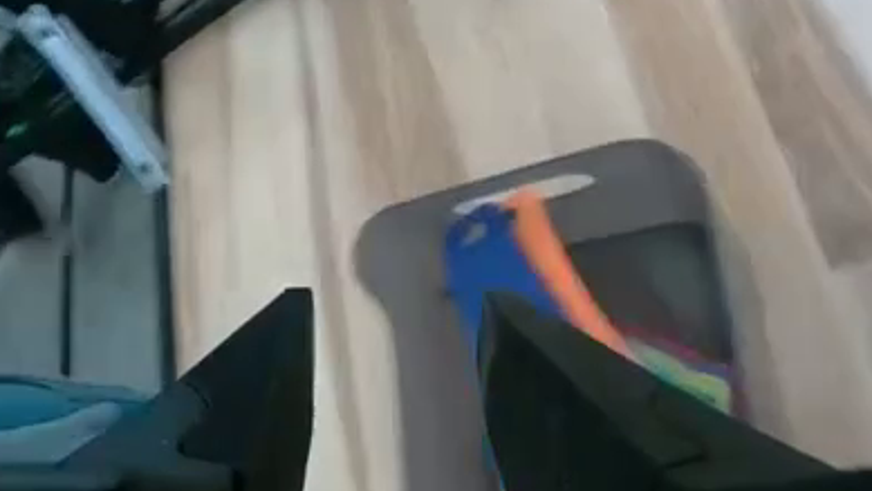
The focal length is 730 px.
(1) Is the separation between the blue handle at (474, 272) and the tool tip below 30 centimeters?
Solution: yes
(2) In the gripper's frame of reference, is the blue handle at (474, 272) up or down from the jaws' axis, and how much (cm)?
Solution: down: 7.2
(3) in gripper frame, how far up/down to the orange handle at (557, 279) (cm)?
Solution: down: 6.1
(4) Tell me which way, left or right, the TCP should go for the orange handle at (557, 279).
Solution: right
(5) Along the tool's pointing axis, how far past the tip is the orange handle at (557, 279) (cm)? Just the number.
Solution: 13.6
